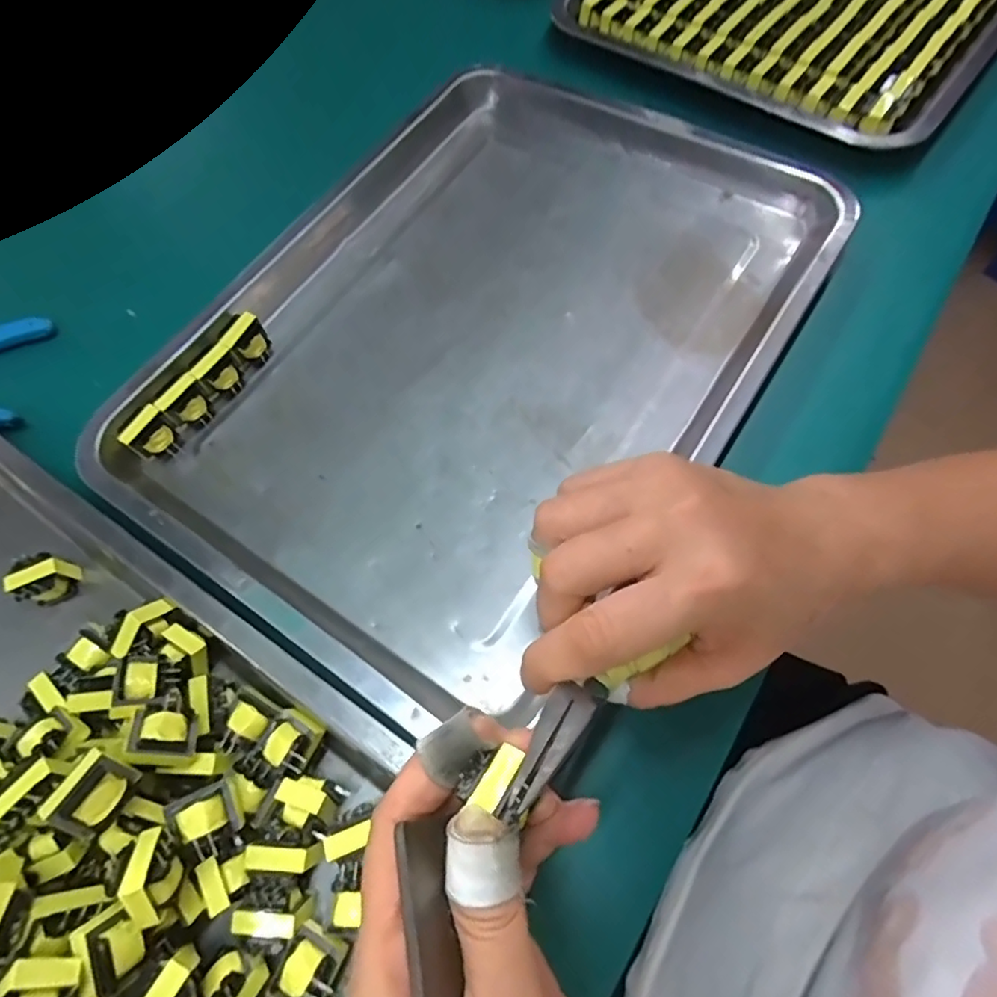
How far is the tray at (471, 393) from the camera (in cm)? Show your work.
Opposite edges: (800, 166), (347, 683)
Actual span ~ 39.8 cm
Span in pixels = sqrt((800 - 347)**2 + (683 - 166)**2) = 687 px
Focal length ~ 570 px
Depth = focal length * actual span / span in pixels = 570 * 39.8 / 687 = 33.0 cm
